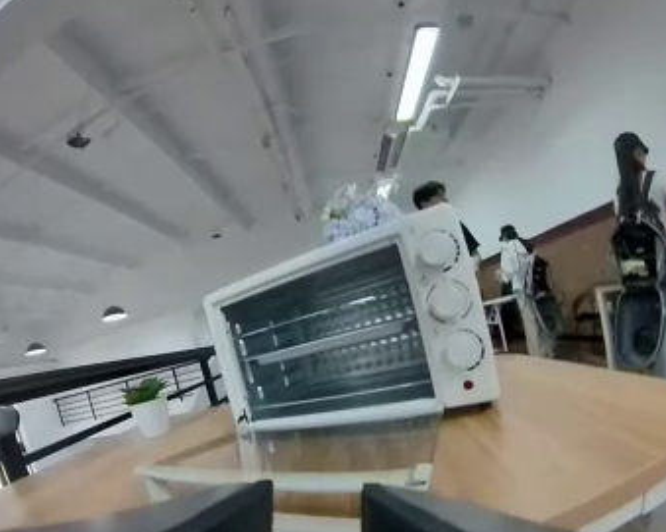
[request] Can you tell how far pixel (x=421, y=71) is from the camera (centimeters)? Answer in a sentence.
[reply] The distance from the camera to pixel (x=421, y=71) is 252 centimeters.
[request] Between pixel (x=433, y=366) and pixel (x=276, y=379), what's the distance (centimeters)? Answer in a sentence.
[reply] Pixel (x=433, y=366) and pixel (x=276, y=379) are 26 centimeters apart.
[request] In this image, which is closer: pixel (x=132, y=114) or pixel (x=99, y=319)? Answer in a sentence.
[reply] Weighing pixel (x=132, y=114) against pixel (x=99, y=319) for camera distance, the nearer is pixel (x=132, y=114).
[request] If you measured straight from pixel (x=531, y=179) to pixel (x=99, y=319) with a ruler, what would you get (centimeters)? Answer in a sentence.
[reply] The direct distance between pixel (x=531, y=179) and pixel (x=99, y=319) works out to 868 centimeters.
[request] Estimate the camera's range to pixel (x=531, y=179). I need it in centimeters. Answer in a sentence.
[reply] The camera depth at pixel (x=531, y=179) is 356 centimeters.
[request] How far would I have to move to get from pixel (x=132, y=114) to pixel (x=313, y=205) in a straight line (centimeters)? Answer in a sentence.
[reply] A string stretched from pixel (x=132, y=114) to pixel (x=313, y=205) would measure 404 centimeters.
